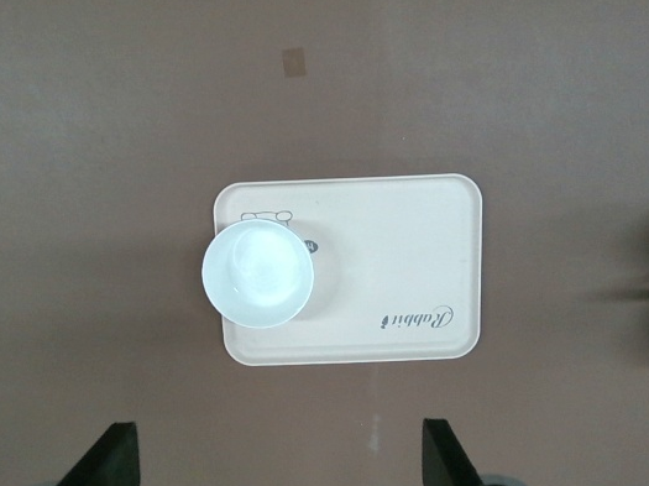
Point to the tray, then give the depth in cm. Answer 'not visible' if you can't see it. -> [407, 243], 56cm
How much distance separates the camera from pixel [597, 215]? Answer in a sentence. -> It's roughly 56cm from the lens.
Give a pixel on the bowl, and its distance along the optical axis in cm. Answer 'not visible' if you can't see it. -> [258, 272], 55cm
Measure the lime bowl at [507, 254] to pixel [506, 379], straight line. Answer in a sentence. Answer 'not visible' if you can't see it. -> not visible
